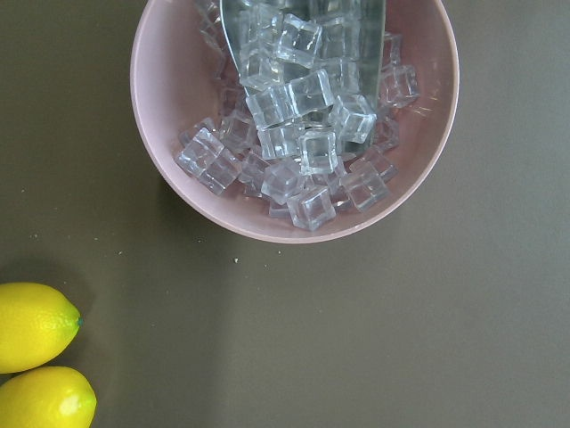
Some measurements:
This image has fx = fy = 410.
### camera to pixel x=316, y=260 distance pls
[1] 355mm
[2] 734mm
[1] 355mm

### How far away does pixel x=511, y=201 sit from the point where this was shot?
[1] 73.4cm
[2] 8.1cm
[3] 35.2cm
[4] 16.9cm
[3] 35.2cm

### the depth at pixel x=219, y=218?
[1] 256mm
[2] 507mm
[1] 256mm

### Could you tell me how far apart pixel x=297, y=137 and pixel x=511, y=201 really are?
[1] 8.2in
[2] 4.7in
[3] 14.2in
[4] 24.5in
[1] 8.2in

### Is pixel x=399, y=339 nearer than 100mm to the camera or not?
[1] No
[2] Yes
[1] No

